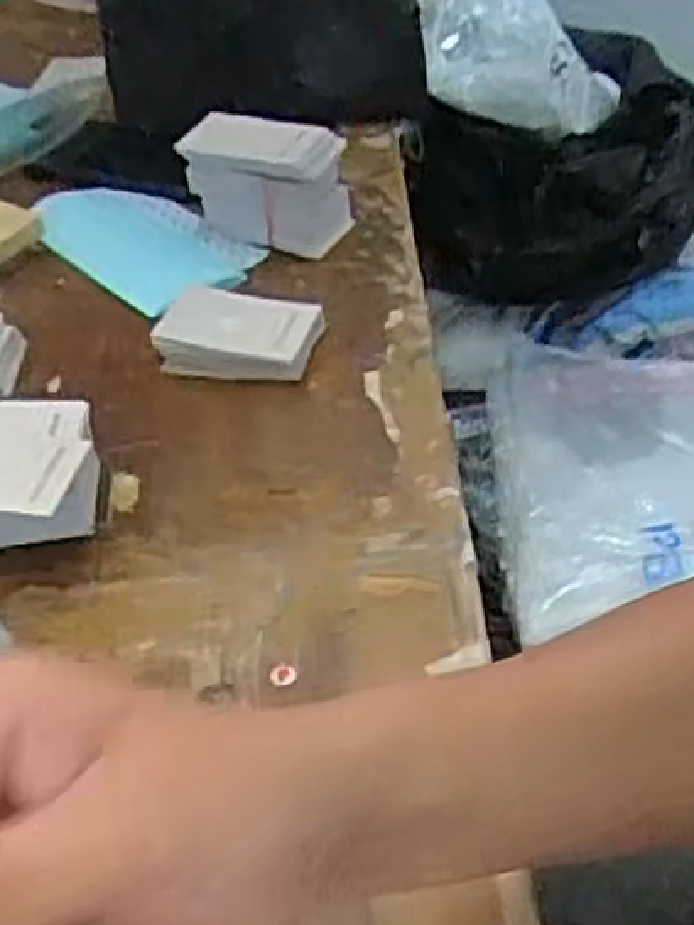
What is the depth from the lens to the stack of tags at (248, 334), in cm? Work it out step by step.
Opposite edges: (153, 325), (315, 345)
Physical size across the line of sight ~ 9.3 cm
Size in pixels = sqrt((315 - 153)**2 + (345 - 325)**2) = 163 px
Focal length ~ 1140 px
Depth = focal length * physical size / size in pixels = 1140 * 9.3 / 163 = 65.0 cm
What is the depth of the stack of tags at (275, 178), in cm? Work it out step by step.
Opposite edges: (175, 147), (346, 147)
Physical size across the line of sight ~ 11.1 cm
Size in pixels = 346 - 175 = 171 px
Depth = focal length * physical size / size in pixels = 1140 * 11.1 / 171 = 74.0 cm
